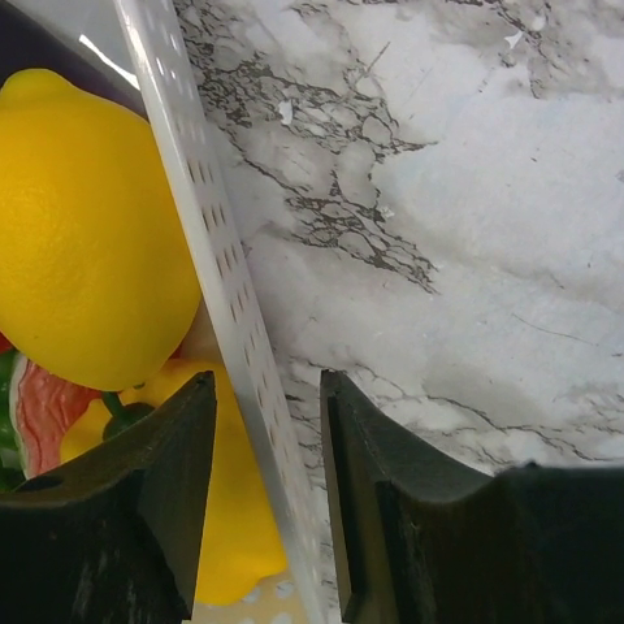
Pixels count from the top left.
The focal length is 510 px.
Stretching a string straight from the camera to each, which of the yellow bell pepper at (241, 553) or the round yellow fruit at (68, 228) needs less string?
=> The round yellow fruit
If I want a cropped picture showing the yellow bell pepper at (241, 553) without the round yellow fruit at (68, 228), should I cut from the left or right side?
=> Left
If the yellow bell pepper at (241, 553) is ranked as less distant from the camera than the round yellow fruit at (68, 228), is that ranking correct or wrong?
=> Wrong
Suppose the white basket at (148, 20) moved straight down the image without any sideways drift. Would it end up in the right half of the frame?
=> No
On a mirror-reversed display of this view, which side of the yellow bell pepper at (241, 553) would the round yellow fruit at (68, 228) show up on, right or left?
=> Right
